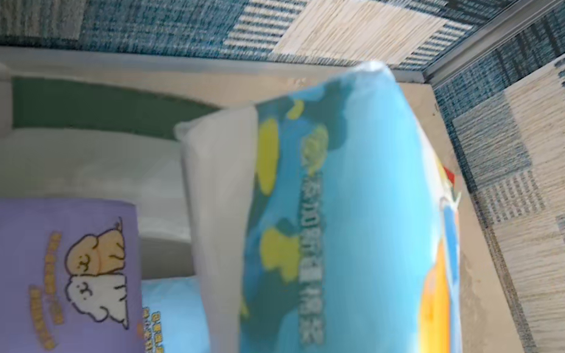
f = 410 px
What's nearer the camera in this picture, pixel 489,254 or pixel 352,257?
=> pixel 352,257
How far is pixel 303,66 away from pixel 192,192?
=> approx. 0.450 meters
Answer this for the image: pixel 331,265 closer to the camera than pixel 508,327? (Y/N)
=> Y
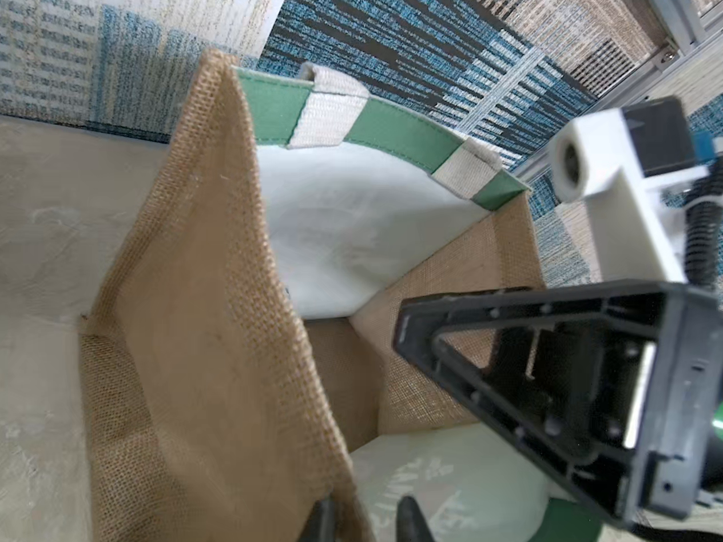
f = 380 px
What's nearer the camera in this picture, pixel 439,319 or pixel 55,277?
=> pixel 439,319
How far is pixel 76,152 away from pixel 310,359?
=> approx. 0.343 meters
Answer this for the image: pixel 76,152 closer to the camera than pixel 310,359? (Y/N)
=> N
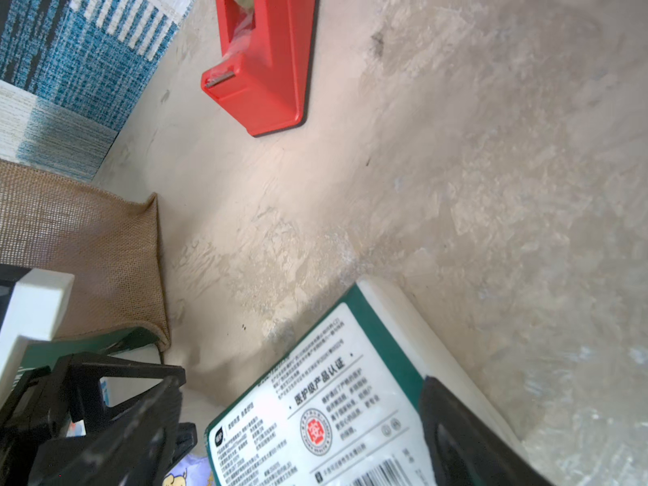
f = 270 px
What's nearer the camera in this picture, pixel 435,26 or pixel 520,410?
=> pixel 520,410
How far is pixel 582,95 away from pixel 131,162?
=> approx. 0.499 meters
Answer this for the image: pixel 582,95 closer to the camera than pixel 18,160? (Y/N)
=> Y
